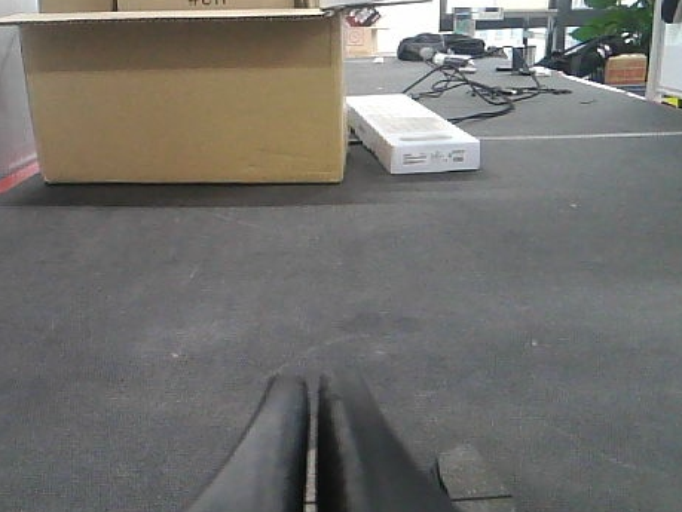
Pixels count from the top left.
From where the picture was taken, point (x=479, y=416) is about 0.48 m away.
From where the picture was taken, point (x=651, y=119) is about 1.55 m away.
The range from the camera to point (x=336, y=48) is 1.00 m.
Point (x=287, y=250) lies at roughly 0.80 m from the camera.
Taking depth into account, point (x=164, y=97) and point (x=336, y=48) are 0.26 m apart.
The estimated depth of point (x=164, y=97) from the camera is 1.04 m.
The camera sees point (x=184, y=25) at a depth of 1.00 m.
